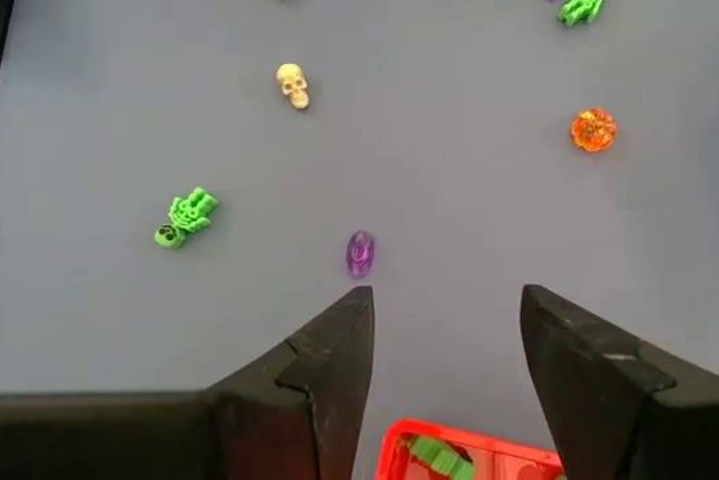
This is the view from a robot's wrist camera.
(1) If the gripper sweeps from the far right of the camera view to the far left, does it pass the skull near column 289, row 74 before or after passing its current position?
Solution: After
(2) Starting a slow downward pan at the top of the picture, which would a viewer see before the other: the green skeleton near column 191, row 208 or the skull?
Solution: The skull
(3) Scanning the photo from top to bottom, do you reach the green skeleton after the skull?
Solution: Yes
